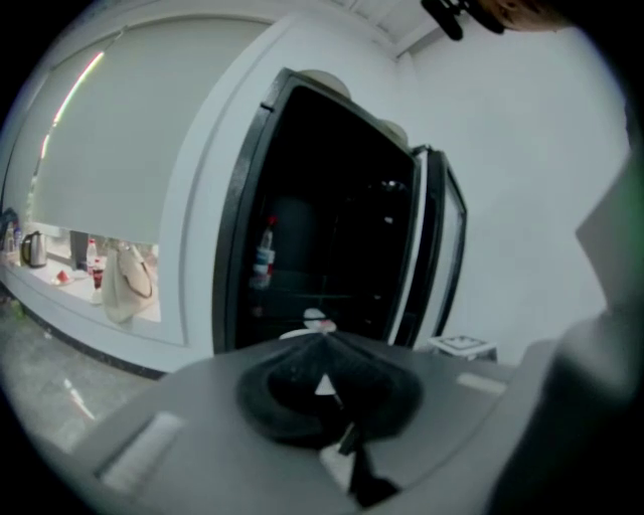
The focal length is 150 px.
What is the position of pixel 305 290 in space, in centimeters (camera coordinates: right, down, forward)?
(-6.7, 11.9, 54.1)

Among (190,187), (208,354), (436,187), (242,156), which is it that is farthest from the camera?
(208,354)

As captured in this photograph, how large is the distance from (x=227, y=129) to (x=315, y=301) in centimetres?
75.0

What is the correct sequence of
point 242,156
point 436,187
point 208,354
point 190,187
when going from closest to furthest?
point 242,156 → point 436,187 → point 190,187 → point 208,354

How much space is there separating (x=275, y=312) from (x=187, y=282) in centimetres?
34.0

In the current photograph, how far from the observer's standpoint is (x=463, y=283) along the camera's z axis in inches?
18.61

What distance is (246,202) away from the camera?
16.6 cm

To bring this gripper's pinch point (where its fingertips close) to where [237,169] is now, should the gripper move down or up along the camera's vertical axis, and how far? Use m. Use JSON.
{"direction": "up", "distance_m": 0.162}

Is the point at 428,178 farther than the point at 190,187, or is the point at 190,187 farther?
the point at 190,187

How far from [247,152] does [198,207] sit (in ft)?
1.404

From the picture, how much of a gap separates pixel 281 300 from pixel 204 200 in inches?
17.41

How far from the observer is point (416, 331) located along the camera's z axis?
0.922 feet

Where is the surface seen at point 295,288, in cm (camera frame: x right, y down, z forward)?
(-10.1, 10.9, 52.2)

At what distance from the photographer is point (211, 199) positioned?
17.13 inches

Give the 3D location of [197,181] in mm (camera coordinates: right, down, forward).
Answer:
(-440, -266, 405)

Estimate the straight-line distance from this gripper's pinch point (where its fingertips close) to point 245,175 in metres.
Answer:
0.193

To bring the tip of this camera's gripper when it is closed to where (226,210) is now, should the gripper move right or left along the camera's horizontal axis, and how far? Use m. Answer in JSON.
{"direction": "left", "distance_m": 0.123}

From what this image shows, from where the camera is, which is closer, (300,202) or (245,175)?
(245,175)

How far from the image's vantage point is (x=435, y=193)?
277 millimetres

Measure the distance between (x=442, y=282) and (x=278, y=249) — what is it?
0.592 m

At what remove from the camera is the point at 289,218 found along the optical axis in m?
0.492

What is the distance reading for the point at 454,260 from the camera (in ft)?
1.564

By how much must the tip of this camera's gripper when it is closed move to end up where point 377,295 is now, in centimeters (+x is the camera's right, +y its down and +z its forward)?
(12.8, 4.2, 25.3)

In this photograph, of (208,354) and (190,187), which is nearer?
(190,187)

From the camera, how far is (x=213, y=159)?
41.5 cm

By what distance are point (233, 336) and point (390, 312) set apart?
1.059 ft

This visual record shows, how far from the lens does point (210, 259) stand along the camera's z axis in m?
0.457
